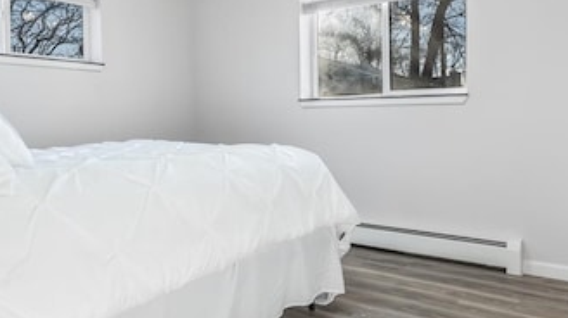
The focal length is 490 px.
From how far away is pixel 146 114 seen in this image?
406cm

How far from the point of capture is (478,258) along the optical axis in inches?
116

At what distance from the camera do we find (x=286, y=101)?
390 centimetres

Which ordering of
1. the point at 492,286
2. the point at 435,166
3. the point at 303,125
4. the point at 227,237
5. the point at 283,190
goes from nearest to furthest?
1. the point at 227,237
2. the point at 283,190
3. the point at 492,286
4. the point at 435,166
5. the point at 303,125

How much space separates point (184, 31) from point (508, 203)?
9.84 ft

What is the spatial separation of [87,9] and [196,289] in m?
2.82

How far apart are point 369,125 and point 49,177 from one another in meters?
2.47

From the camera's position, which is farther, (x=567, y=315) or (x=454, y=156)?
(x=454, y=156)

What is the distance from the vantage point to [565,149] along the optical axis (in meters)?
2.73

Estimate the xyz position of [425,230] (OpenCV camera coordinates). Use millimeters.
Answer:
(954, 485, 3267)

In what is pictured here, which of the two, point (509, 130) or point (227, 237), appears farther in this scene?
point (509, 130)

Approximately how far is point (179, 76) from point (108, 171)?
2.91 meters

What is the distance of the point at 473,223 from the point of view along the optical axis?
307 centimetres

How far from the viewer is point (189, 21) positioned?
4388mm

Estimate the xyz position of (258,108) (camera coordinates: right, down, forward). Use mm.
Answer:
(-207, -426, 4059)

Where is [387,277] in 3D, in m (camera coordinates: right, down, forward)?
(0.61, 0.70, 2.85)

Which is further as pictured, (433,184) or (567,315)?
(433,184)

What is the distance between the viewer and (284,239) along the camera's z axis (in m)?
1.98

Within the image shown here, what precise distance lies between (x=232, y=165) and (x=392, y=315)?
1.07 m

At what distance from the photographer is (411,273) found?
290 centimetres

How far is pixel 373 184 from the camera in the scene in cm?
349

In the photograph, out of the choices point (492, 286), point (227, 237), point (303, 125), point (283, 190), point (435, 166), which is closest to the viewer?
point (227, 237)

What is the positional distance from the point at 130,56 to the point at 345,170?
1.93 m
